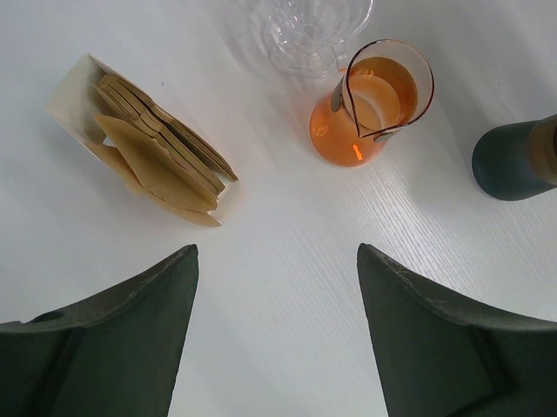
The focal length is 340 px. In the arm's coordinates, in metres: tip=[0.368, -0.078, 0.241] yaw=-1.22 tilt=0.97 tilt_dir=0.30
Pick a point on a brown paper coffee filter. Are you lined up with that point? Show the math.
Brown paper coffee filter: at (161, 177)
Where the gripper would land if it went straight down: (267, 245)
Gap right in the picture: about -0.094 m
Gap up in the picture: about 0.061 m
Picture right, in the arm's axes = (cos(yaw), sin(yaw)) = (cos(-1.22), sin(-1.22)) = (0.344, -0.939)
Picture up, in the arm's axes = (-sin(yaw), cos(yaw)) = (0.939, 0.344)
Move = gap right * picture right + gap up * picture up = -0.094 * (0.344, -0.939) + 0.061 * (0.939, 0.344) = (0.025, 0.109) m
Goal = tip + move = (0.368, -0.078) + (0.025, 0.109) = (0.393, 0.031) m
Distance to move = sqrt(0.025^2 + 0.109^2) = 0.112 m
Lined up (within 0.02 m)? 0.112 >= 0.02, so no
